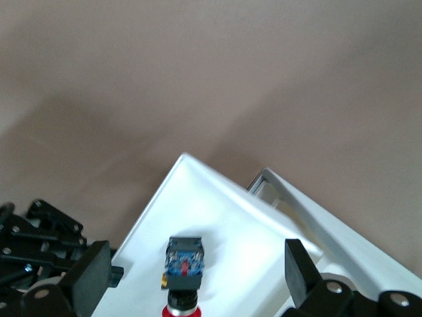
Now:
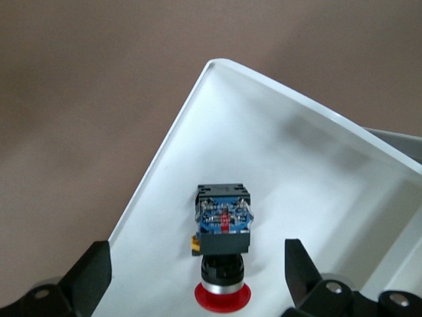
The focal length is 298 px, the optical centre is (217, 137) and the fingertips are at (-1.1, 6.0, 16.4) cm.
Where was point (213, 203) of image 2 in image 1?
[177, 255]
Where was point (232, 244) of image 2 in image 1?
[189, 283]
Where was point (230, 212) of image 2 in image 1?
[188, 262]
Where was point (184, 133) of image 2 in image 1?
[163, 201]
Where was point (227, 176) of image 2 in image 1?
[191, 231]
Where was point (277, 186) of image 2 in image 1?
[224, 242]
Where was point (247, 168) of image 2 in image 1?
[205, 227]
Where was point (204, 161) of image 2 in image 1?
[175, 220]
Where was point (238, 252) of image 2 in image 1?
[193, 288]
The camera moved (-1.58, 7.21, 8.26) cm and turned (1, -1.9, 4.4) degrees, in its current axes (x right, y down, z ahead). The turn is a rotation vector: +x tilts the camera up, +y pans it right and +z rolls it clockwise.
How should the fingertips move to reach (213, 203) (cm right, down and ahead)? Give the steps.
In image 1: (177, 255)
Lens distortion: small
Without the rotation = (177, 255) rotated by (-1, 1.9, -4.4) degrees = (196, 263)
Shift in y = 263 - 203 = 60 px
Pixels from centre = 263 - 137 = 126 px
Depth = (focal length * move down - pixels from centre * move ahead) / shift = (298 * 7.21 - 126 * 8.26) / 60 = (2148.58 - 1040.76) / 60 = 1107.82 / 60 = 18.5 cm
Right of the camera = (x - centre x) * depth / focal length = (213 - 217) * 18.5 / 298 = -0.2 cm
Down from the camera = (y - centre y) * depth / focal length = (203 - 137) * 18.5 / 298 = 4.1 cm
Offset = (right, down, depth) - fingertips = (-0.2, 4.1, 18.5) - (-1.1, 6.0, 16.4) = (0.9, -1.9, 2.1) cm
Between the fingers? no
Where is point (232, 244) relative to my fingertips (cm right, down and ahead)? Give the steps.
In image 1: (189, 283)
Lens distortion: small
Without the rotation = (189, 283) rotated by (-1, 1.9, -4.4) degrees = (210, 291)
Shift in y = 291 - 244 = 47 px
Pixels from centre = 291 - 137 = 154 px
Depth = (focal length * move down - pixels from centre * move ahead) / shift = (298 * 7.21 - 154 * 8.26) / 47 = (2148.58 - 1272.04) / 47 = 876.54 / 47 = 18.6 cm
Right of the camera = (x - centre x) * depth / focal length = (232 - 217) * 18.6 / 298 = 0.9 cm
Down from the camera = (y - centre y) * depth / focal length = (244 - 137) * 18.6 / 298 = 6.7 cm
Offset = (right, down, depth) - fingertips = (0.9, 6.7, 18.6) - (-1.1, 6.0, 16.4) = (2.0, 0.7, 2.2) cm
Between the fingers? no
